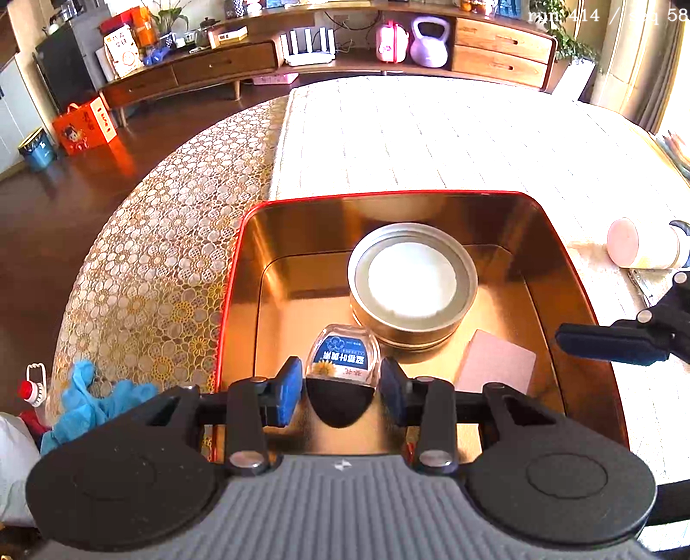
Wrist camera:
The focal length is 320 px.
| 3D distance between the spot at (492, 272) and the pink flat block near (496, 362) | 7 centimetres. |
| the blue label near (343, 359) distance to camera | 16 centimetres. |
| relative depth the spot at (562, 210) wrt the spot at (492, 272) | 4 centimetres. |
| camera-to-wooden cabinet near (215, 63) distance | 124 centimetres. |
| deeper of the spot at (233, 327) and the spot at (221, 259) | The spot at (221, 259). |
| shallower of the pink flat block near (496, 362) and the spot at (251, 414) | The spot at (251, 414). |
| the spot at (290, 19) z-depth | 116 centimetres. |
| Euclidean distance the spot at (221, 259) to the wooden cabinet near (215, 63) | 157 centimetres. |
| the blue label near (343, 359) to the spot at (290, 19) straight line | 170 centimetres. |
